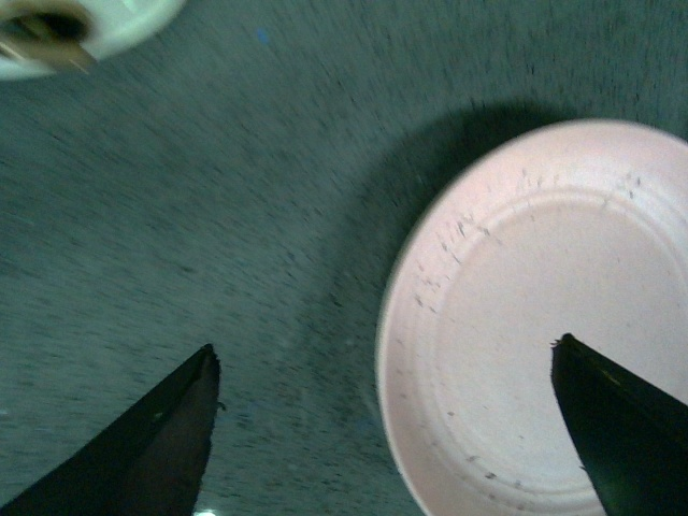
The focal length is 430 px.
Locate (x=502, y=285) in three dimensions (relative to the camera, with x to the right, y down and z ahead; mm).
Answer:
(85, 11, 230)

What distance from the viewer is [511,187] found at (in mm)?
223

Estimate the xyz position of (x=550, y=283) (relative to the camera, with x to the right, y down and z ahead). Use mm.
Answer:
(114, 10, 235)

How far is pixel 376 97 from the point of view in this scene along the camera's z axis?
0.23 meters

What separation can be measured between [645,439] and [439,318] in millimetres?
152

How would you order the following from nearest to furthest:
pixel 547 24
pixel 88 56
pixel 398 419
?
pixel 88 56 < pixel 398 419 < pixel 547 24

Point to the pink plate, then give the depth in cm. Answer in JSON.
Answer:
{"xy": [538, 323], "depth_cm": 23.4}

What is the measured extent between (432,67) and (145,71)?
152mm

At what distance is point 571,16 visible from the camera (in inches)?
9.88

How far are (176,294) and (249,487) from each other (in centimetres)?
10.6

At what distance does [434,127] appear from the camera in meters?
0.24

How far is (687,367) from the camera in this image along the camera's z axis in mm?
249

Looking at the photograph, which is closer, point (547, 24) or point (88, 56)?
point (88, 56)

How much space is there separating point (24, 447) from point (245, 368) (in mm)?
110

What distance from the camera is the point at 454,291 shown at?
8.84 inches

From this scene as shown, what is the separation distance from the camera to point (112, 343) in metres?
0.21

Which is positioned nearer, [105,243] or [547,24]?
[105,243]

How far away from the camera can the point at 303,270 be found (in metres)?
0.23
